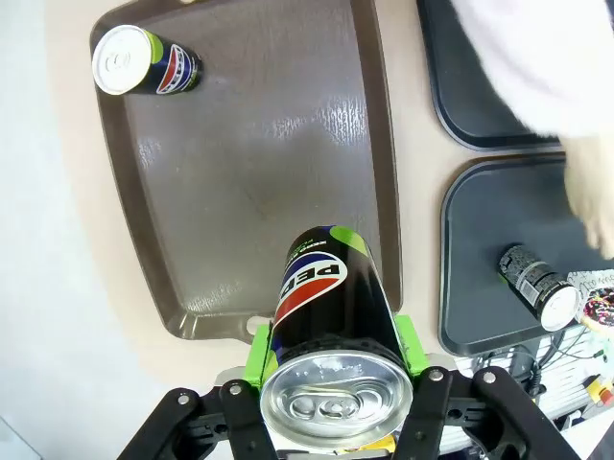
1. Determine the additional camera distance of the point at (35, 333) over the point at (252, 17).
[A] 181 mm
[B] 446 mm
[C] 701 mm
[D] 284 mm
A
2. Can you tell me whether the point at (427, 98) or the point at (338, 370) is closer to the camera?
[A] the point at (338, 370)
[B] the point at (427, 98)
A
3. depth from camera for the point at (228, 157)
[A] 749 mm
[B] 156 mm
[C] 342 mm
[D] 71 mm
C
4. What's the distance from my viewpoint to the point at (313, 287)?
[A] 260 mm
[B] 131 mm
B
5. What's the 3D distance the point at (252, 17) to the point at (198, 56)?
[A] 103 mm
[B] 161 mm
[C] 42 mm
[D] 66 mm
D
